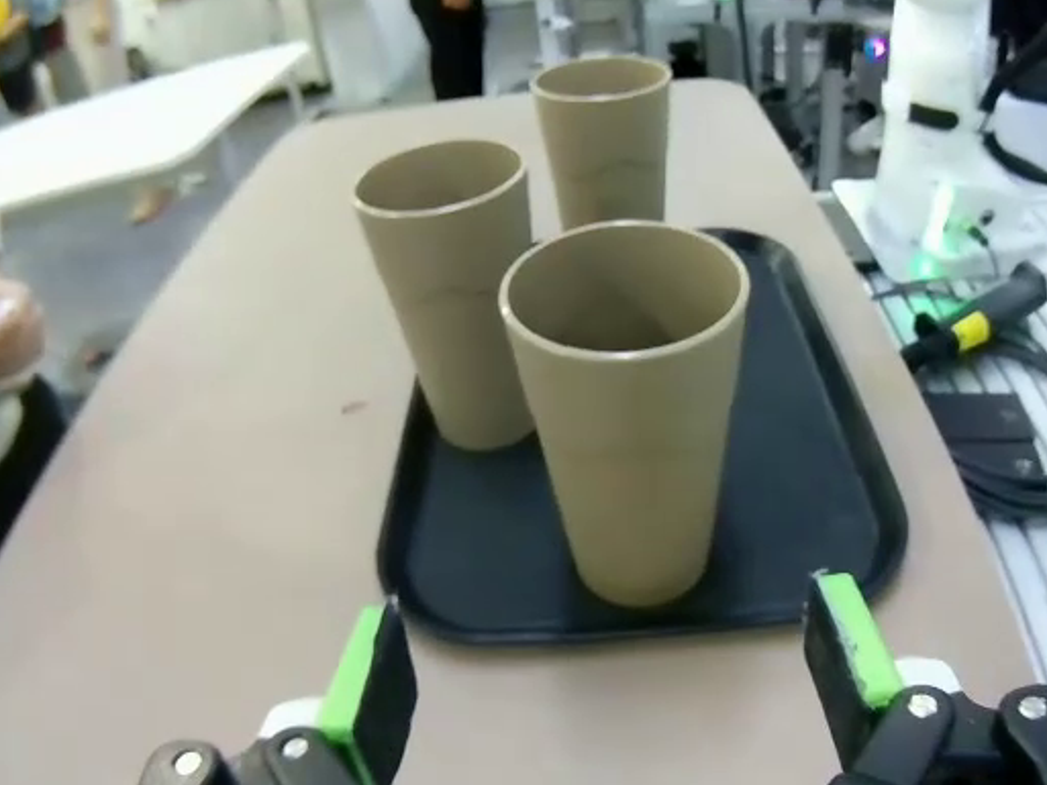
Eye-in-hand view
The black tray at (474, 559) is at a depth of 36.4 centimeters.
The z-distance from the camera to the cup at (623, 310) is 30.8 centimeters.
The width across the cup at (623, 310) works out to 7.1 centimeters.
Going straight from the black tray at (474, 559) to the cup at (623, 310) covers 15.1 centimeters.
